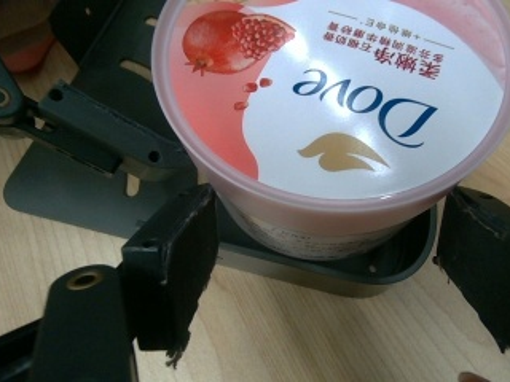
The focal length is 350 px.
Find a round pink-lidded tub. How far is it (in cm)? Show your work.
Location: (340, 101)
Edges: (174, 129), (507, 129)
Apparent size = 507 - 174 = 333 px
Actual size ~ 6.8 cm
Depth = focal length * actual size / apparent size = 350 * 6.8 / 333 = 7.1 cm
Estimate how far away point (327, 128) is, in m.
0.071
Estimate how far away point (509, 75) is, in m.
0.073
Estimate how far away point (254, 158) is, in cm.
7.0
